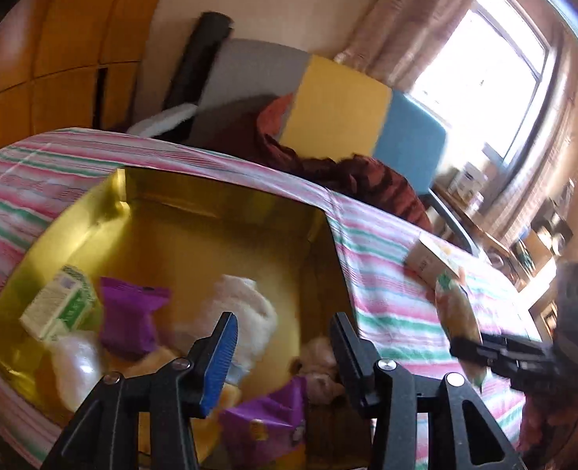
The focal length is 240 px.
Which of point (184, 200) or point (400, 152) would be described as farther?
point (400, 152)

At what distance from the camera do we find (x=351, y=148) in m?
0.952

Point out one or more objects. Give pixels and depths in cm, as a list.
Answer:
- gold box (194, 221): 28.0 cm

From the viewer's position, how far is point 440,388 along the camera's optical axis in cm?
6.0

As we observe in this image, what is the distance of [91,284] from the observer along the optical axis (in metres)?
0.165

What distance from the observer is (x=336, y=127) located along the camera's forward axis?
915mm

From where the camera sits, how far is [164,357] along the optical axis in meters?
0.120

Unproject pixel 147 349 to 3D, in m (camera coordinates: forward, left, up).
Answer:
(0.126, 0.093, -0.073)

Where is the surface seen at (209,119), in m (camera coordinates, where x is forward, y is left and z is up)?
(0.882, 0.321, 0.483)

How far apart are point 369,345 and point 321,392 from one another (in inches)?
3.22

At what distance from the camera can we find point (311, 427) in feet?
0.455

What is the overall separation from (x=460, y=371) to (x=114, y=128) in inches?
58.76

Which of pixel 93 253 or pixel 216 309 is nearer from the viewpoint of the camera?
pixel 216 309

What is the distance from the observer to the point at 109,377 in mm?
57

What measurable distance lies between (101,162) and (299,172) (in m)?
0.525

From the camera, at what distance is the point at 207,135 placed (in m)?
0.912

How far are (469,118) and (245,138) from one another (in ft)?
4.915

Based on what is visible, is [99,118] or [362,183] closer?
[362,183]
